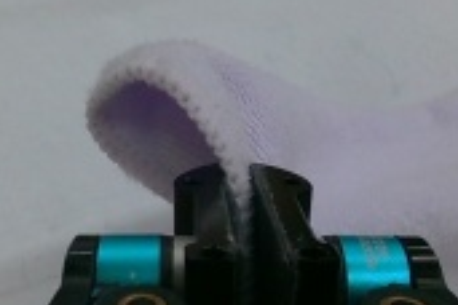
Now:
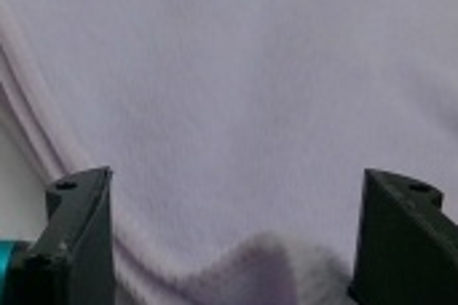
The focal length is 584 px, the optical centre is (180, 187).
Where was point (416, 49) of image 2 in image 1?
out of view
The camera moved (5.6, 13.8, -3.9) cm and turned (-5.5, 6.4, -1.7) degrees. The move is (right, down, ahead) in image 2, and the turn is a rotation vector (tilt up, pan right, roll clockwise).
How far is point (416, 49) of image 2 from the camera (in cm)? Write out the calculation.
In image 1: out of view, so can't triangulate
Depth ≈ 23.6 cm
